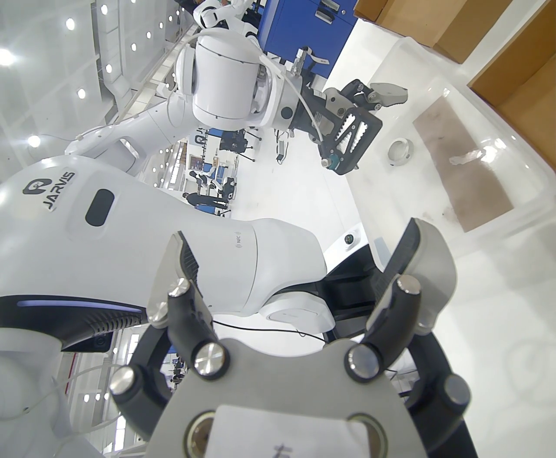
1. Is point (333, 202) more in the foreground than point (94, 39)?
Yes.
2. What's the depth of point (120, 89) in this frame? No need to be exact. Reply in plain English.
Depth: 162 inches.
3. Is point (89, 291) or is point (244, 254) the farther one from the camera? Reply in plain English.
My answer is point (244, 254).
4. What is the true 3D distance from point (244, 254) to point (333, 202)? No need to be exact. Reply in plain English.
52 inches or so.
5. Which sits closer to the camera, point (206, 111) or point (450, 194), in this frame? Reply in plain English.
Pretty sure it's point (206, 111).
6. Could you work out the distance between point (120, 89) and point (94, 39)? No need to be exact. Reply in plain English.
Just about 39 inches.
